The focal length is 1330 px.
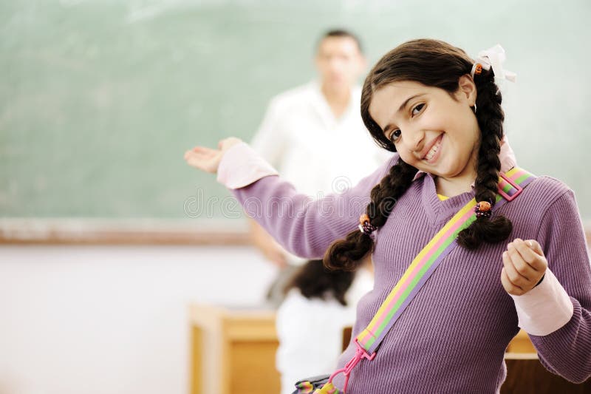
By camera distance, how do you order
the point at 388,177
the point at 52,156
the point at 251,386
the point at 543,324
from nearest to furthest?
1. the point at 543,324
2. the point at 388,177
3. the point at 251,386
4. the point at 52,156

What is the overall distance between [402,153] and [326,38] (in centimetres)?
345

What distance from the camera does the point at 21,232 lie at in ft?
19.4

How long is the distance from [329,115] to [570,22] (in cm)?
176

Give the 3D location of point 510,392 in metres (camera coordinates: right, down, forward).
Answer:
(0.40, 0.36, 2.47)

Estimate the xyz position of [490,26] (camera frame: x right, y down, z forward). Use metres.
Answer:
(0.96, -0.84, 6.54)

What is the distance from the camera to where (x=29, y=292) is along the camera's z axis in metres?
6.03

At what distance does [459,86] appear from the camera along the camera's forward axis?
2.06m

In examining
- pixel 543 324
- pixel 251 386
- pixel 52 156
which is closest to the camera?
pixel 543 324

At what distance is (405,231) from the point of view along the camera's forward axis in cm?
209

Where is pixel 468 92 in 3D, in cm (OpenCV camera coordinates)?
(27, -16, 208)

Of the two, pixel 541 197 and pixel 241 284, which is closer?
pixel 541 197

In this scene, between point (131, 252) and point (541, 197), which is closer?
point (541, 197)

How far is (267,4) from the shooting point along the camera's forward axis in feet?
20.9

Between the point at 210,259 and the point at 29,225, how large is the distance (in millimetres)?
867

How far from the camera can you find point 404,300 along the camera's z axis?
200 centimetres

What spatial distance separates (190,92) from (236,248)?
76cm

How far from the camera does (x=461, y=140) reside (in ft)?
6.56

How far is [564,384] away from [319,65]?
10.4ft

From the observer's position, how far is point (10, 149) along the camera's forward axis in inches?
236

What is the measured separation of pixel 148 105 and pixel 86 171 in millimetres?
426

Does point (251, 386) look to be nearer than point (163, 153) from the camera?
Yes

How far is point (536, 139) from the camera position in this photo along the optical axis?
21.8 ft
